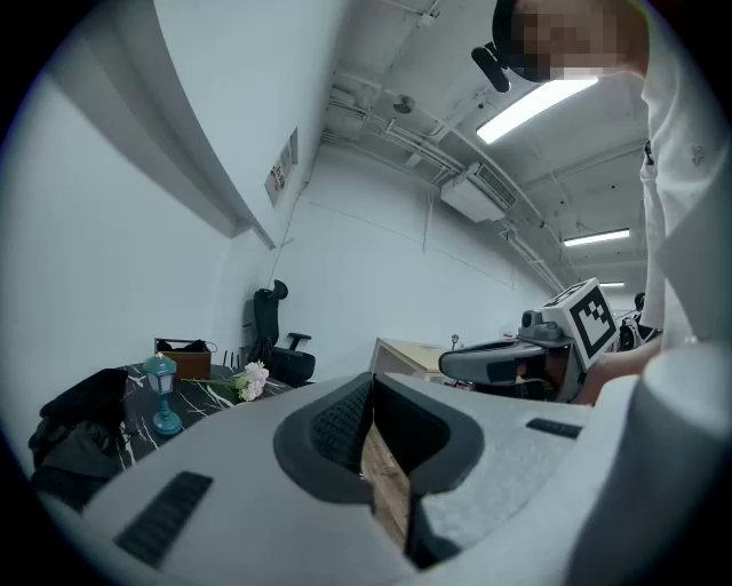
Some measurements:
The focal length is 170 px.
<question>Is the spot at pixel (x=469, y=330) set back farther from the camera than the spot at pixel (x=285, y=277)? (yes/no)</question>
<answer>yes</answer>
<question>At what distance from the camera does the spot at pixel (x=357, y=175) appear? Reply in plain English.</question>
<answer>The depth at the spot at pixel (x=357, y=175) is 2.11 meters.</answer>
<question>What distance separates the spot at pixel (x=311, y=224) from the camera? Reply in plain English.</question>
<answer>The spot at pixel (x=311, y=224) lies at roughly 1.88 meters from the camera.</answer>
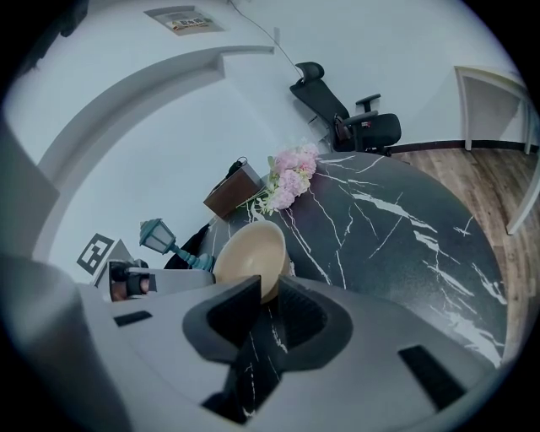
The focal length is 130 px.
<question>Is the spot at pixel (x=255, y=217) set back farther from the camera than the spot at pixel (x=188, y=171)? (yes/no)</question>
<answer>no</answer>
<question>At what distance from the camera does the spot at pixel (x=202, y=222) appear? Reply in plain English.</question>
<answer>The depth at the spot at pixel (x=202, y=222) is 0.58 meters.</answer>
<question>What distance separates the spot at pixel (x=222, y=211) from the camera? Reply in plain English.</question>
<answer>The spot at pixel (x=222, y=211) lies at roughly 0.46 meters from the camera.</answer>
